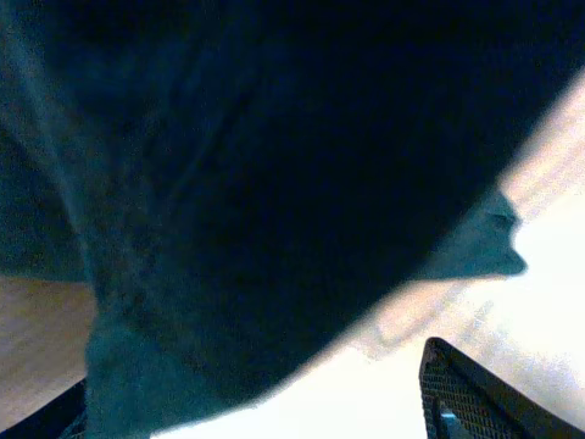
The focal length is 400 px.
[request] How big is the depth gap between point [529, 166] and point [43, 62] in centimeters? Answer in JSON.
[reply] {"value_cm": 13.8}
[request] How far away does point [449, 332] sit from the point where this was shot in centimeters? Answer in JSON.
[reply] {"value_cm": 23.6}
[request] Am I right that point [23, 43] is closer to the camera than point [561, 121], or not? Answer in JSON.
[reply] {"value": true}
